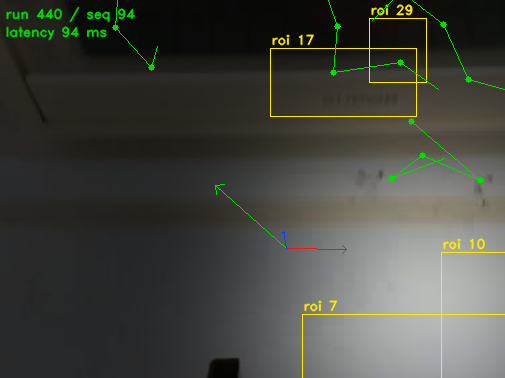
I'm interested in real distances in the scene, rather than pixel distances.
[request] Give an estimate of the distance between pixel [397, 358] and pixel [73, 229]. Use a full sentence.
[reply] Between pixel [397, 358] and pixel [73, 229], the distance is 219 millimetres.
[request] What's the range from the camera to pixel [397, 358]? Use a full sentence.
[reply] Pixel [397, 358] is at a depth of 461 millimetres.
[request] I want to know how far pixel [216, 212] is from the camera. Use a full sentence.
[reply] The z-distance from the camera to pixel [216, 212] is 523 millimetres.
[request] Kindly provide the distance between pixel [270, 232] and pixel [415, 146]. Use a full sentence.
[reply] Measured in 3D, the distance from pixel [270, 232] to pixel [415, 146] is 115 millimetres.
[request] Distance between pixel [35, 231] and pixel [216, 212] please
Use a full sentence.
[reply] Between pixel [35, 231] and pixel [216, 212], the distance is 116 millimetres.
